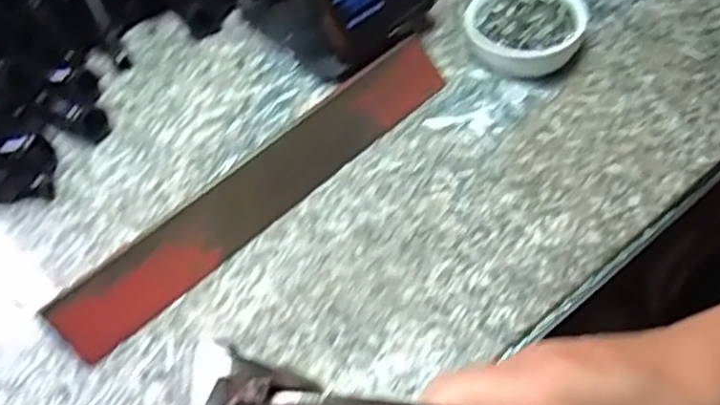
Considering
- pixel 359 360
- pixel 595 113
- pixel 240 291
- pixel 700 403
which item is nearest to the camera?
pixel 700 403

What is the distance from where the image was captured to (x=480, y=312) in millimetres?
365

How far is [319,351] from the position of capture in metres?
0.366

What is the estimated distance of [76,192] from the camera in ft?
1.503

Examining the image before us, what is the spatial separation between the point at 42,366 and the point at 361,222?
0.174 meters

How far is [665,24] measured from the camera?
1.579 ft

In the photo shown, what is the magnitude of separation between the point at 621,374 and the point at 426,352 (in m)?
0.133

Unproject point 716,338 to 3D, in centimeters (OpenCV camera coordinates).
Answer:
(12.7, 4.8, 24.8)

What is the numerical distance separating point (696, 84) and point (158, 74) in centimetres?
34.6

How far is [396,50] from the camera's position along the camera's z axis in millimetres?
455

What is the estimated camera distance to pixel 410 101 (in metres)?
0.460

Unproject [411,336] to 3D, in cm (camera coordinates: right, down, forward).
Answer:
(2.6, 6.6, 36.3)

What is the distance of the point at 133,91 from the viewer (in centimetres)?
50.8

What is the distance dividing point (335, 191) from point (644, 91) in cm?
20.0

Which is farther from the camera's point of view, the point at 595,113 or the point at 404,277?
the point at 595,113

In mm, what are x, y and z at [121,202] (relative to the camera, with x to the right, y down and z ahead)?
(-134, 1, 448)

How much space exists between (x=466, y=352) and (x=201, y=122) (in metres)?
0.230

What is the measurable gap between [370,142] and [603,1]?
197 mm

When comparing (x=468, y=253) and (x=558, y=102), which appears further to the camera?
(x=558, y=102)

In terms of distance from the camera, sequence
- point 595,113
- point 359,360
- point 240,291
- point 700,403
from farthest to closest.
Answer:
point 595,113 → point 240,291 → point 359,360 → point 700,403

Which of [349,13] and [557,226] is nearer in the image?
[557,226]

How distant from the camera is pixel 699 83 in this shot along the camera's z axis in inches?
17.47

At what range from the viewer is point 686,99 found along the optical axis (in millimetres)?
437
